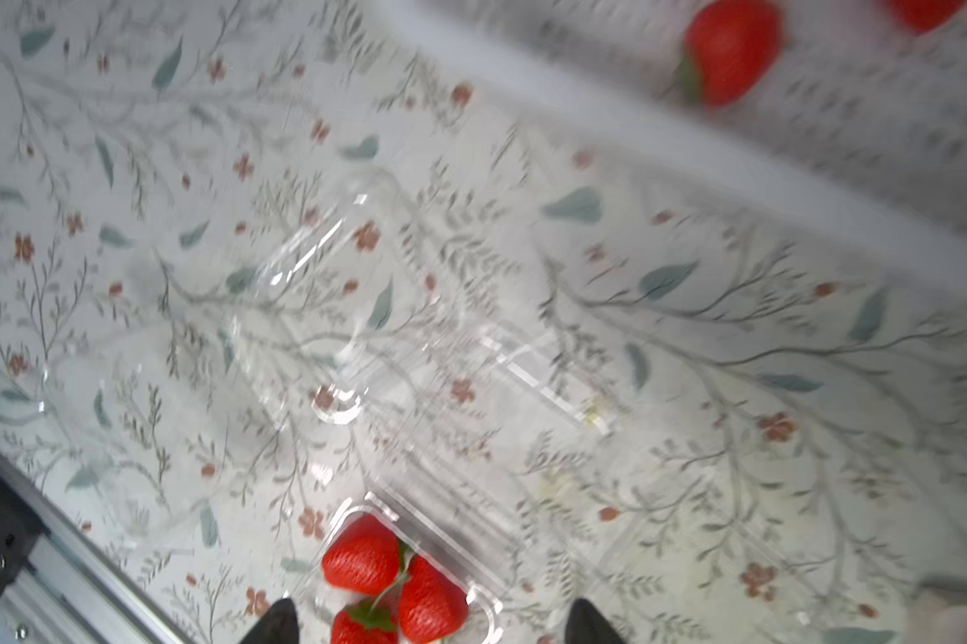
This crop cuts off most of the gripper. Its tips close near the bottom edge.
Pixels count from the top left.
Q1. Vertically, in the gripper's view, how far is the white basket at [889, 140] from the jaws' center line, in millimeters? Roughly is fine. Answer in a sentence.
A1. The gripper-frame vertical offset from the gripper line to the white basket at [889, 140] comes out to 91 millimetres up.

Q2. Determine if the end effector, advanced 400 millimetres along its pointing direction, would still be short of the white basket at [889, 140].
A2. nope

Q3. What distance lies between the strawberry at [431, 597] and the tips of the gripper, in millimeters? Roughly is fine. Tell me briefly.
A3. The strawberry at [431, 597] sits 139 millimetres from the gripper's fingertips.

